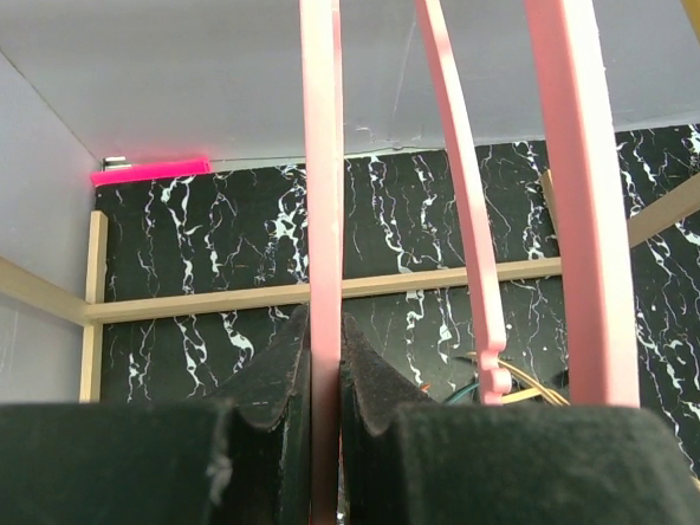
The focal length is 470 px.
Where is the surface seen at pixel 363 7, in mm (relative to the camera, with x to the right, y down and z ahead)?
(13, -248, 448)

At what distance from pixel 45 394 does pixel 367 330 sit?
354 mm

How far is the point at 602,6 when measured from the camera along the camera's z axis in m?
0.479

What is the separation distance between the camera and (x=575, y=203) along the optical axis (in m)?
0.094

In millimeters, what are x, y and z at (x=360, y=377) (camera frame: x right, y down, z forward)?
(2, 22, 88)

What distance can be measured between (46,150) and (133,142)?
0.360 feet

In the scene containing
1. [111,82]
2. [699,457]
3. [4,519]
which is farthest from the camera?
[699,457]

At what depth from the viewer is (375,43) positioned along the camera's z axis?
49.1cm

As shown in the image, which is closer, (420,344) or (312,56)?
(312,56)

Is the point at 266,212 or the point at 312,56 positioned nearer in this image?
the point at 312,56

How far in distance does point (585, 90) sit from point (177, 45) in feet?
1.533

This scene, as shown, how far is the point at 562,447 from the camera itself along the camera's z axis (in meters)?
0.033

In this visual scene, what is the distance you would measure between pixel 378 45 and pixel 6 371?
489 mm

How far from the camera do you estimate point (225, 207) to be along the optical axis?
1.981 feet

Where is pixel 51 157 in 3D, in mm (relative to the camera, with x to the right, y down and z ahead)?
(-343, -120, 514)

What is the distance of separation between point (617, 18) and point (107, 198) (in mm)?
639

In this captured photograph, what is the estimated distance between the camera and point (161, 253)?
57.7 cm

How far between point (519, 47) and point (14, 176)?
55.1 cm

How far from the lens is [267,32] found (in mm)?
460

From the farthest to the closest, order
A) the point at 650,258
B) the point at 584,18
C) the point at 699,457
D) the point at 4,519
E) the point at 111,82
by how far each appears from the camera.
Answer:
the point at 650,258, the point at 699,457, the point at 111,82, the point at 584,18, the point at 4,519

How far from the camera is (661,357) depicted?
572mm

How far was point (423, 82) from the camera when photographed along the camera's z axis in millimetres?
551

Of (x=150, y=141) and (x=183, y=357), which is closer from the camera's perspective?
(x=183, y=357)
